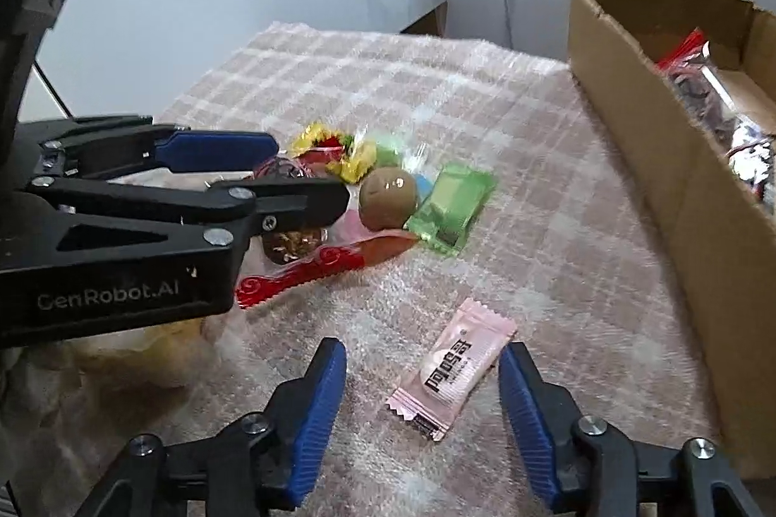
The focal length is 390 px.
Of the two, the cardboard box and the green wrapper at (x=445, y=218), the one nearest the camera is the cardboard box.
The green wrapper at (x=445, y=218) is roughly 2 cm across.
